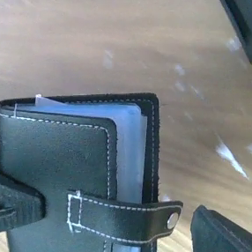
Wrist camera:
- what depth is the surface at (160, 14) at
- 335 mm.
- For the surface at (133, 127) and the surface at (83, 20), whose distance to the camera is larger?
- The surface at (83, 20).
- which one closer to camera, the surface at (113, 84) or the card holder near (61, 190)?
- The card holder near (61, 190).
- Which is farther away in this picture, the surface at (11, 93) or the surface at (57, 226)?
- The surface at (11, 93).
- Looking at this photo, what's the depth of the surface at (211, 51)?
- 293 mm.
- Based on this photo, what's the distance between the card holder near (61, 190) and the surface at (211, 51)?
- 183 mm.
